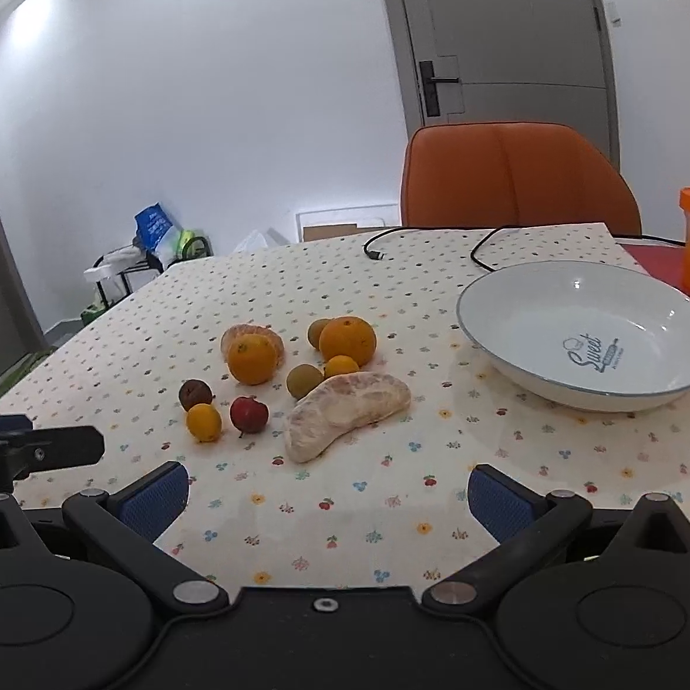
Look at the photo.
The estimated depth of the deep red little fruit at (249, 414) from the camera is 28 centimeters.
